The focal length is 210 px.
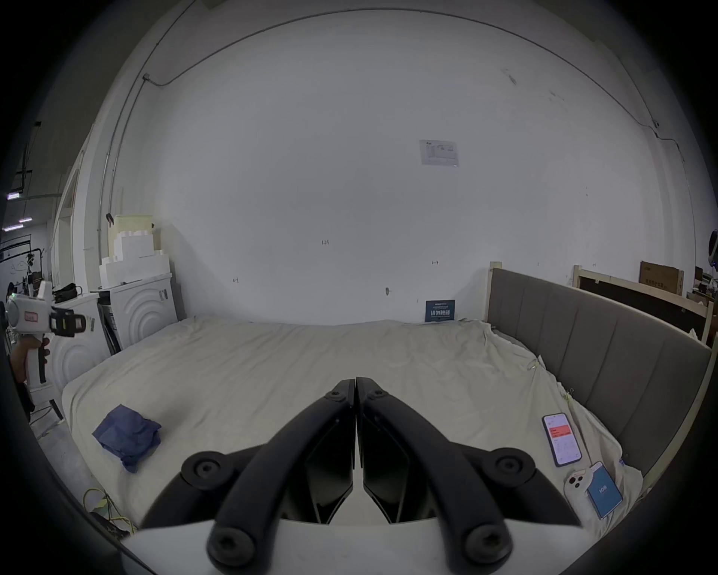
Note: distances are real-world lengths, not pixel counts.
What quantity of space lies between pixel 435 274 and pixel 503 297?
39.6 cm

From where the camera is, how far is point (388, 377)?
0.651 meters

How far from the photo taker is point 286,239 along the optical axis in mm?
1171

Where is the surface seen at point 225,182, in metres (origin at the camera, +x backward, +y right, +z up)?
(-1.133, -0.904, 0.708)

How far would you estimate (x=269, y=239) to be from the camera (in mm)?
1181

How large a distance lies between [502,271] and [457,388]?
0.669 metres

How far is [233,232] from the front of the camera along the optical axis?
119.4 cm

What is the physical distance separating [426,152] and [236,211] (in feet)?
3.963

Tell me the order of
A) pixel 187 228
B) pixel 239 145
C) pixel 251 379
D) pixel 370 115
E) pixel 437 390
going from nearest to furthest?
pixel 437 390
pixel 251 379
pixel 370 115
pixel 239 145
pixel 187 228

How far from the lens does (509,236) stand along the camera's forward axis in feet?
3.424

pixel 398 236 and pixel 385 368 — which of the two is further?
pixel 398 236

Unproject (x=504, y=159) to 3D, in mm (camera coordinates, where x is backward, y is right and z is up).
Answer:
(-948, 893, 792)

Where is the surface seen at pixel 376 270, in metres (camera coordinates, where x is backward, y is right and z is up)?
(-1.160, 0.095, 0.097)

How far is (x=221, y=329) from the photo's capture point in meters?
1.054

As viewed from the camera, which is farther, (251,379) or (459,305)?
(459,305)

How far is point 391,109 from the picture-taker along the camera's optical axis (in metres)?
0.960

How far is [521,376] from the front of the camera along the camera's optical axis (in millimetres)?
521

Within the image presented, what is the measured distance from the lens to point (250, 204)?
3.771 feet

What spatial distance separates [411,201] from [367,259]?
40.5cm

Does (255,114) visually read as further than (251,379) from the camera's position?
Yes

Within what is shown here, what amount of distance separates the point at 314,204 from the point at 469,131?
1053 millimetres

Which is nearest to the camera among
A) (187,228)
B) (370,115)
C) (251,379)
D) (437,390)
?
(437,390)

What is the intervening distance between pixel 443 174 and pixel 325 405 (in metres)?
1.260
